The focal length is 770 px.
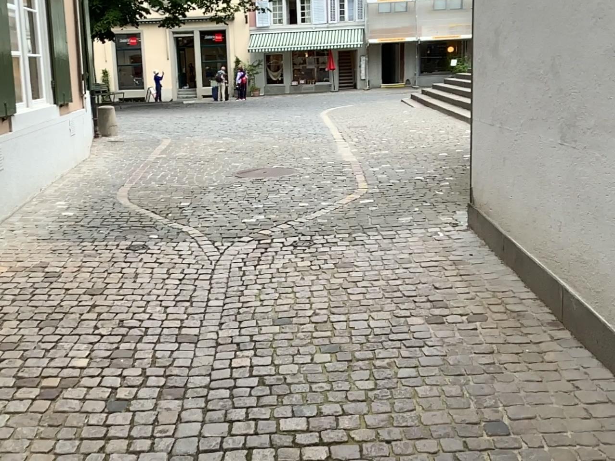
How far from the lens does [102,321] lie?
402 cm

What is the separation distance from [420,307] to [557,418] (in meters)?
1.26

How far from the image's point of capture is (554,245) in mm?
3701

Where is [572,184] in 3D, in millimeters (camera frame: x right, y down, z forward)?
(1149, -203, 3430)

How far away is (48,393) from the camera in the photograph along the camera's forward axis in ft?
10.5

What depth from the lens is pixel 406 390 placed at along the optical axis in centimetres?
315

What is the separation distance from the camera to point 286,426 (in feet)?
9.56

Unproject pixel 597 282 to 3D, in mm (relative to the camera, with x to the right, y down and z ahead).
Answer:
(1171, 206, 3221)

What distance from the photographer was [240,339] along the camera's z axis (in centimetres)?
376

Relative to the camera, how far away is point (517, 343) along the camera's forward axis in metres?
3.53

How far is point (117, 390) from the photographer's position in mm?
3250

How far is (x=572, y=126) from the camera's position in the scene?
134 inches

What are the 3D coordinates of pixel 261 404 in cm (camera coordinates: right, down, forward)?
(-18, 69, 310)
